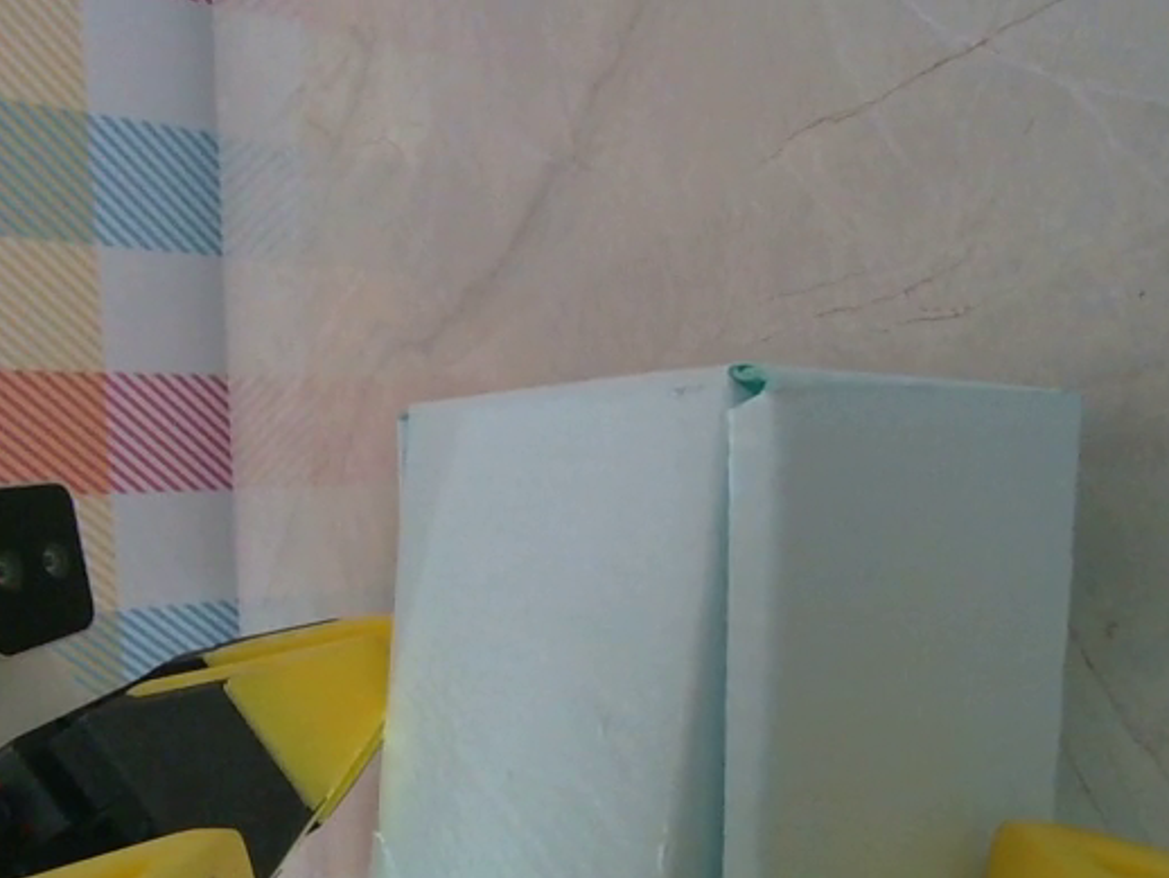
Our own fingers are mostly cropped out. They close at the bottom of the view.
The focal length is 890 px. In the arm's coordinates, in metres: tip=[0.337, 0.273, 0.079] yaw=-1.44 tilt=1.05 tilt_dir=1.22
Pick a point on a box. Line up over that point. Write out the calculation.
Box: pixel (725, 716)
Spot straight below the gripper: (618, 871)
Error right in the image ≈ 0.015 m
Error up in the image ≈ 0.019 m
Image right, in the arm's axes = (cos(yaw), sin(yaw)) = (cos(-1.44), sin(-1.44)) = (0.130, -0.991)
Image up, in the arm's axes = (-sin(yaw), cos(yaw)) = (0.991, 0.130)
Move = error right * image right + error up * image up = 0.015 * (0.130, -0.991) + 0.019 * (0.991, 0.130) = (0.021, -0.012) m
Goal = tip + move = (0.337, 0.273) + (0.021, -0.012) = (0.358, 0.261) m
Length of the move = sqrt(0.021^2 + (-0.012)^2) = 0.024 m
Lined up before moving (within 0.02 m)? 0.024 >= 0.02, so no
